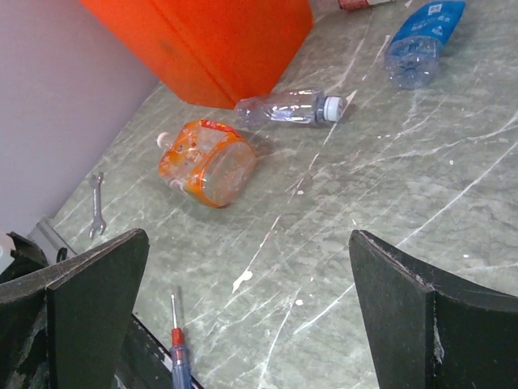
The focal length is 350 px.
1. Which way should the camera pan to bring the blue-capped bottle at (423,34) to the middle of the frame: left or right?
Right.
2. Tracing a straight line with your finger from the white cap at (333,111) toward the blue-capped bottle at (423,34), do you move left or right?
Right.
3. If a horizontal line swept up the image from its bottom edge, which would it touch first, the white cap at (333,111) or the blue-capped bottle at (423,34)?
The white cap.
